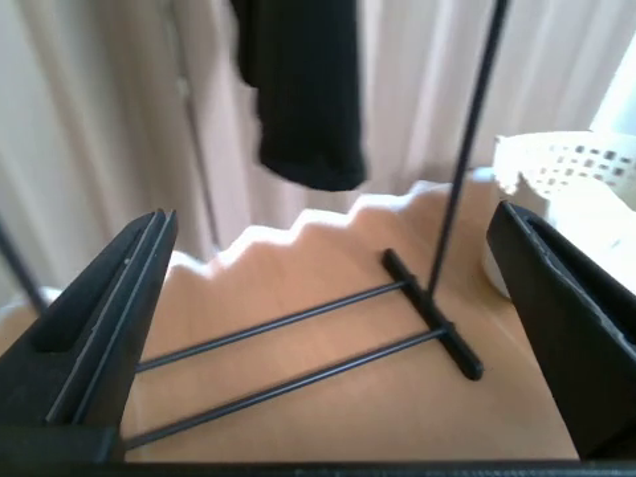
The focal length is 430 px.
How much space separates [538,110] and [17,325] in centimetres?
168.9

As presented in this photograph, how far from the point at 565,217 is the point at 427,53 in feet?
1.829

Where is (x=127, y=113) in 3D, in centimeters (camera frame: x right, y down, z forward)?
(-41.3, -27.2, 91.9)

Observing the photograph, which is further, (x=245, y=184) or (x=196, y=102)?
(x=245, y=184)

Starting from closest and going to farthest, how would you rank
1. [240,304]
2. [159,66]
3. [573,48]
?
[159,66], [240,304], [573,48]

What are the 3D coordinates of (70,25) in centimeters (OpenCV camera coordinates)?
(-45.0, -38.7, 76.3)

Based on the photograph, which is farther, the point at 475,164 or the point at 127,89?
the point at 475,164

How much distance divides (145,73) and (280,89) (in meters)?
0.606

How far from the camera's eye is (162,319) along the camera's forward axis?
108.6cm

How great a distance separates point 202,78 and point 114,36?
0.181 metres

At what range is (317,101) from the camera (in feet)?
1.279

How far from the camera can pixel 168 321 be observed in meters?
1.086

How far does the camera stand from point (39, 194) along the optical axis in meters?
0.932

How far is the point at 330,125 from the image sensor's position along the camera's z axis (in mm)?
399

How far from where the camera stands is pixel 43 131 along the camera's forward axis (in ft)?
2.842

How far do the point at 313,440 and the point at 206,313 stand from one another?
0.425m

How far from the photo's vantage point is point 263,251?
128.8cm

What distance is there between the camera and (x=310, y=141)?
41.2 centimetres

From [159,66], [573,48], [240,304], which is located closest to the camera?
[159,66]

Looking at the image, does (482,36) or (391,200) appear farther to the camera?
(391,200)

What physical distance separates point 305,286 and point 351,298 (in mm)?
136

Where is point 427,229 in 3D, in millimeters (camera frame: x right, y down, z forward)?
(334, -27, 1355)

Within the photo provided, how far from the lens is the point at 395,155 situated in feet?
4.372
